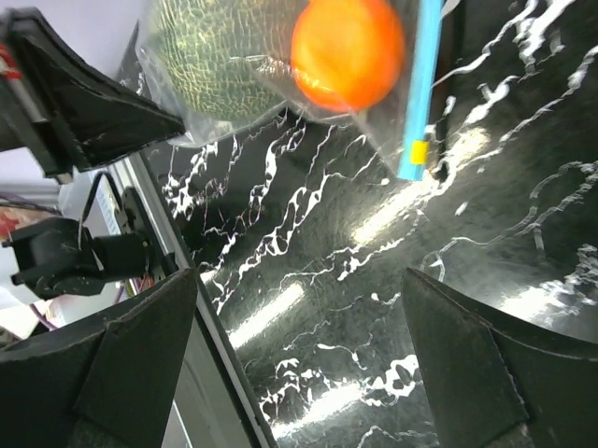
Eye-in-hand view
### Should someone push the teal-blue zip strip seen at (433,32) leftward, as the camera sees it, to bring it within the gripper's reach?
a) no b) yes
b)

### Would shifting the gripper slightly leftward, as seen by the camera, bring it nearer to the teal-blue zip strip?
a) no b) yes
a)

